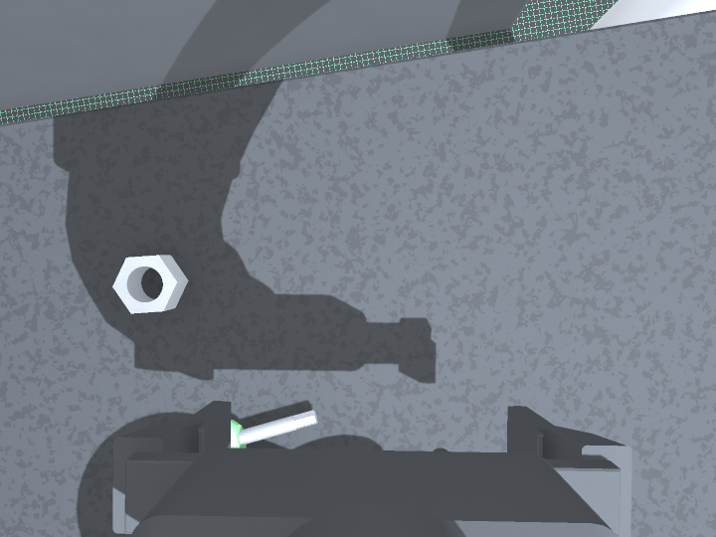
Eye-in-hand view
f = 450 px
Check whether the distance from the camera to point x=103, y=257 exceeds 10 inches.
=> no
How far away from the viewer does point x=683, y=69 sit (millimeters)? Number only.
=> 215
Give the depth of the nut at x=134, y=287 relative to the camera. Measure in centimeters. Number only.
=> 21
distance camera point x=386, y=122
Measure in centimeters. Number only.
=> 22
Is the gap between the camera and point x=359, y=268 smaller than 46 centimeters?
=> yes
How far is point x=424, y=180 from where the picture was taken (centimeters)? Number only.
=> 22
